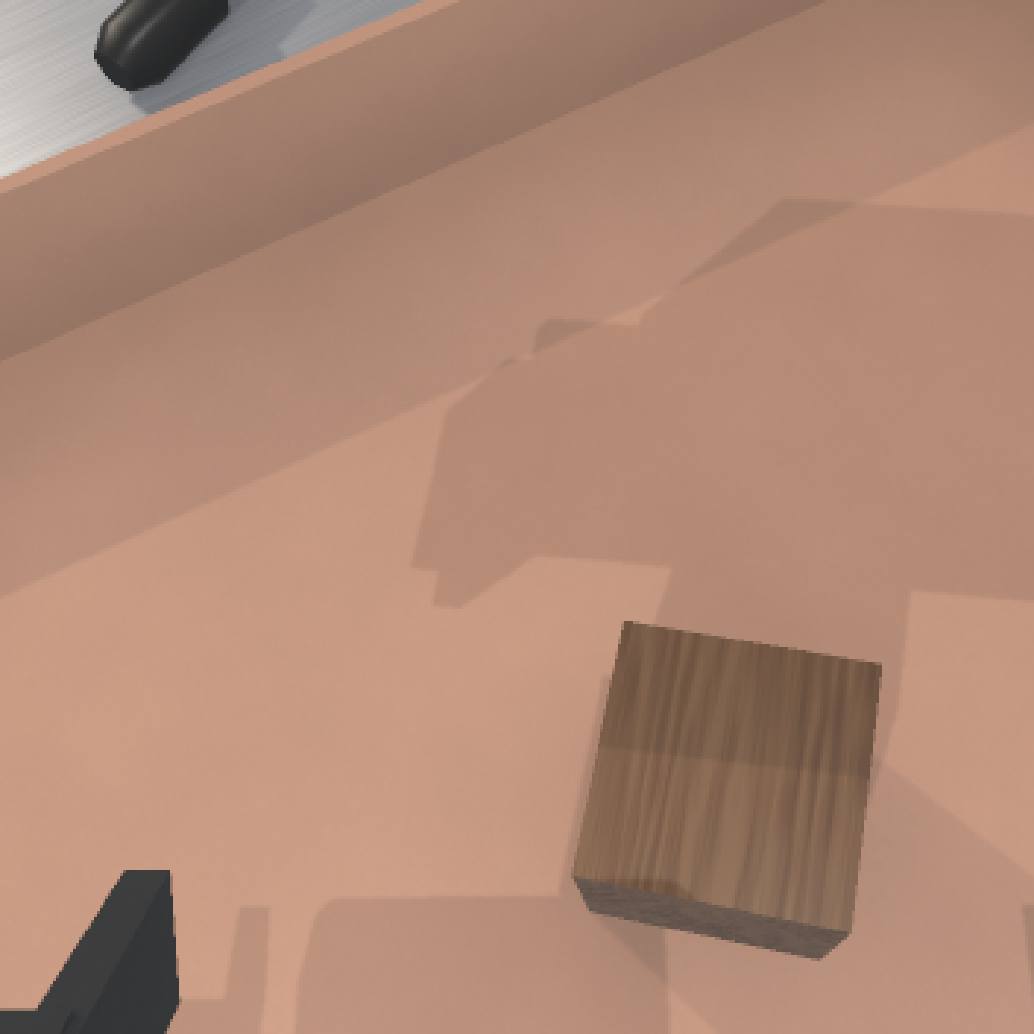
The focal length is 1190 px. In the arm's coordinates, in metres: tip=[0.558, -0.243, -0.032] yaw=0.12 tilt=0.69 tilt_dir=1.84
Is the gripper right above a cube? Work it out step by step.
Cube: pixel (730, 789)
Where the gripper would land, going straight down: (688, 977)
Gap right in the picture ≈ 0.005 m
Gap up in the picture ≈ 0.019 m
Picture right, in the arm's axes = (cos(yaw), sin(yaw)) = (cos(0.12), sin(0.12)) = (0.993, 0.120)
Picture up, in the arm's axes = (-sin(yaw), cos(yaw)) = (-0.120, 0.993)
Move = gap right * picture right + gap up * picture up = 0.005 * (0.993, 0.120) + 0.019 * (-0.120, 0.993) = (0.003, 0.019) m
New position = tip + move = (0.558, -0.243) + (0.003, 0.019) = (0.561, -0.224) m
Length of the move = sqrt(0.003^2 + 0.019^2) = 0.019 m
Lined up (within 0.02 m)? 0.019 < 0.02, so yes
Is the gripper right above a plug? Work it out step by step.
Plug: pixel (177, 7)
Where the gripper would land, going straight down: (688, 977)
Gap right in the picture ≈ -0.100 m
Gap up in the picture ≈ 0.195 m
Picture right, in the arm's axes = (cos(yaw), sin(yaw)) = (cos(0.12), sin(0.12)) = (0.993, 0.120)
Picture up, in the arm's axes = (-sin(yaw), cos(yaw)) = (-0.120, 0.993)
Move = gap right * picture right + gap up * picture up = -0.100 * (0.993, 0.120) + 0.195 * (-0.120, 0.993) = (-0.123, 0.182) m
New position = tip + move = (0.558, -0.243) + (-0.123, 0.182) = (0.435, -0.061) m
Length of the move = sqrt((-0.123)^2 + 0.182^2) = 0.220 m
Lined up (within 0.02 m)? 0.220 >= 0.02, so no
